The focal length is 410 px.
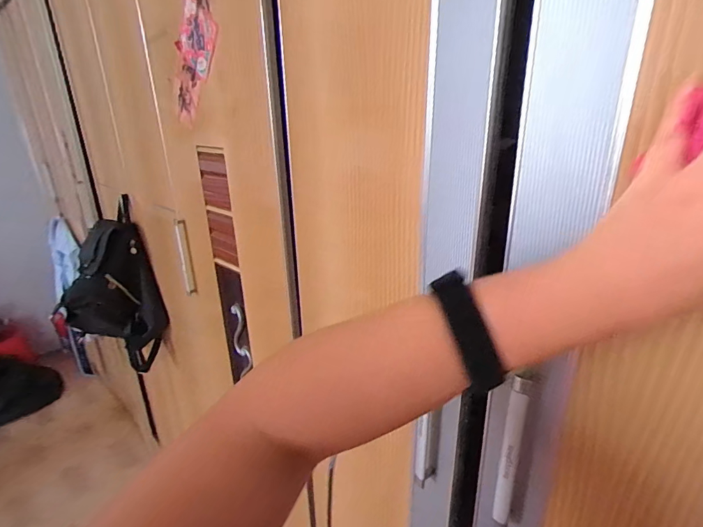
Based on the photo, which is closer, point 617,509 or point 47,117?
point 617,509

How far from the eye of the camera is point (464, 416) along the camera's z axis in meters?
0.39

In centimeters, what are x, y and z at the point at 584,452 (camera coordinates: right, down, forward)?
(19.7, 16.0, 34.3)

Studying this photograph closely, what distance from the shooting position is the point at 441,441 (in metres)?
0.42

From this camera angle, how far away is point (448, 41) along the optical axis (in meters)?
0.32

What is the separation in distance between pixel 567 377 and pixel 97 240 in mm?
1352

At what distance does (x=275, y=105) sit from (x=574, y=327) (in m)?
0.50

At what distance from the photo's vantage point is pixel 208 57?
25.13 inches

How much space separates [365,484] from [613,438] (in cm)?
51.4

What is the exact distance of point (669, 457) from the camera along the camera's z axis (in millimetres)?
304

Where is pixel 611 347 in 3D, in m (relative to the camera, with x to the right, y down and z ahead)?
(0.193, 0.062, 0.301)

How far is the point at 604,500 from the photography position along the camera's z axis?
1.138 feet

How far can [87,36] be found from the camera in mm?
1044

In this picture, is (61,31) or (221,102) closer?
(221,102)

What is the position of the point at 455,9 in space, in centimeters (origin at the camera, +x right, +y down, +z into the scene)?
(8.0, -19.6, 31.2)

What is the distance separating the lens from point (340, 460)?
0.74 metres

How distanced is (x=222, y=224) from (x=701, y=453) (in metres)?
0.81

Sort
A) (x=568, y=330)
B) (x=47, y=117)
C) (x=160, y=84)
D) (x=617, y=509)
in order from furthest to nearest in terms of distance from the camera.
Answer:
1. (x=47, y=117)
2. (x=160, y=84)
3. (x=617, y=509)
4. (x=568, y=330)

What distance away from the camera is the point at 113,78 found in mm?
1049

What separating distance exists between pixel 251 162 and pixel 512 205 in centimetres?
48.7

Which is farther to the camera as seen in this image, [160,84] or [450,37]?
[160,84]

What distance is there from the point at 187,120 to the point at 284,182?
30.1cm

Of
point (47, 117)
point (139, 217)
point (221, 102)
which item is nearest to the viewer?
point (221, 102)
